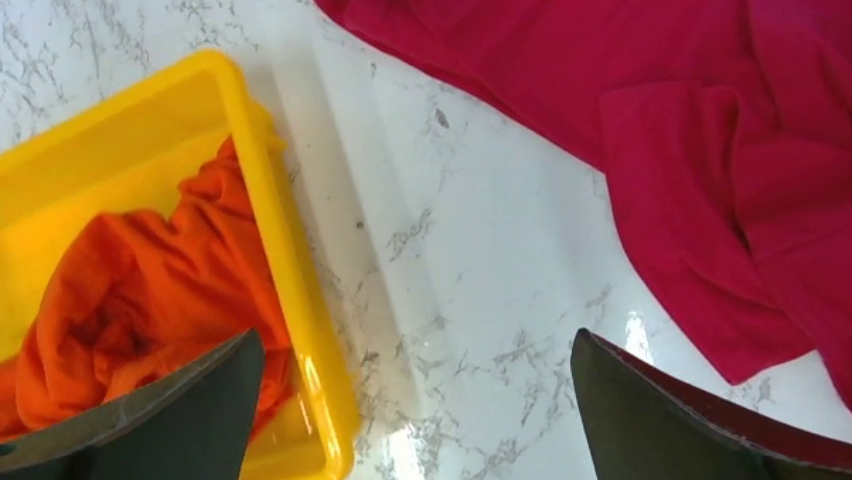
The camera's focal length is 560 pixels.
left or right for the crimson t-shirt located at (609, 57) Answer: right
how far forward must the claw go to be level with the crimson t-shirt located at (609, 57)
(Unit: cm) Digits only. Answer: 19.6
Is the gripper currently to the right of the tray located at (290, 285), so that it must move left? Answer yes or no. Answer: Yes
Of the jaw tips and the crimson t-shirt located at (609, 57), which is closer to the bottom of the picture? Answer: The jaw tips
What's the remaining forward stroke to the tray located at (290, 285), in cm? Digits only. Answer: 10.0
